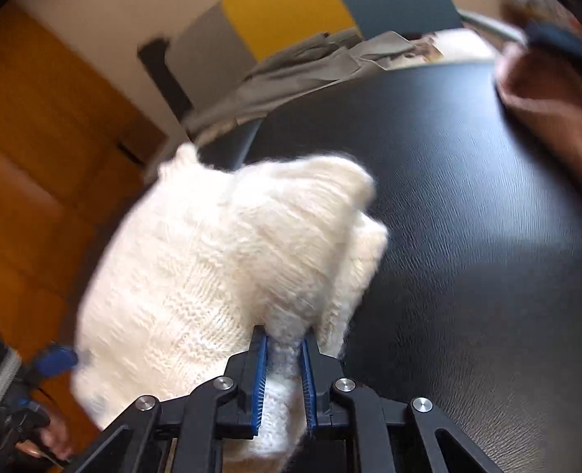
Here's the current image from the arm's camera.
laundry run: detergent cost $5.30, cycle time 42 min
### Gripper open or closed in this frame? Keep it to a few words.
mostly closed, small gap

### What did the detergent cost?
The detergent cost $5.30.

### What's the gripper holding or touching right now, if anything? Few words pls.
cream-coloured fabric

### Measure how far the spot at pixel 216,259 and the spot at pixel 409,157 are from each other.
Roughly 17.7 centimeters

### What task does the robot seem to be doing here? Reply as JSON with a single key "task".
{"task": "handling or folding a cloth item on a dark surface"}

### Going by depth from the camera, is the spot at pixel 450,119 the nearer one relative to the spot at pixel 216,259?
No

